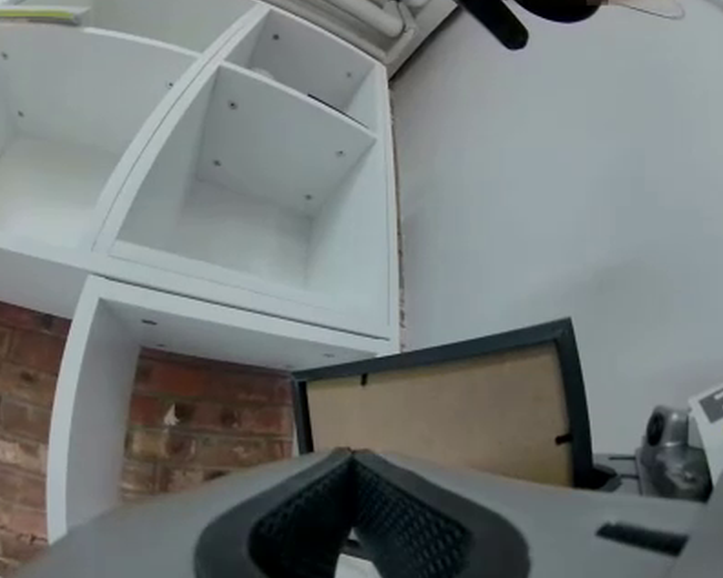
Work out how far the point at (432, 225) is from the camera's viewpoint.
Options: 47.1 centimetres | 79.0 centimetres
79.0 centimetres
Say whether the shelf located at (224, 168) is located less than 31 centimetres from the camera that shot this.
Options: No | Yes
No
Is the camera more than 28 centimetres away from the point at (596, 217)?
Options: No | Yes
Yes
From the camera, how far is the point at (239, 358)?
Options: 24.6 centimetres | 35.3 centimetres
35.3 centimetres
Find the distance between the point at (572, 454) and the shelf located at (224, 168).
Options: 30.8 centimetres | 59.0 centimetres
59.0 centimetres
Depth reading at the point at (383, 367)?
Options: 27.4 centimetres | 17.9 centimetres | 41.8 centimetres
17.9 centimetres
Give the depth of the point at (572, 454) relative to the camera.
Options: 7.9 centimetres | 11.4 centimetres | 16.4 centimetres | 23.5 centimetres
11.4 centimetres
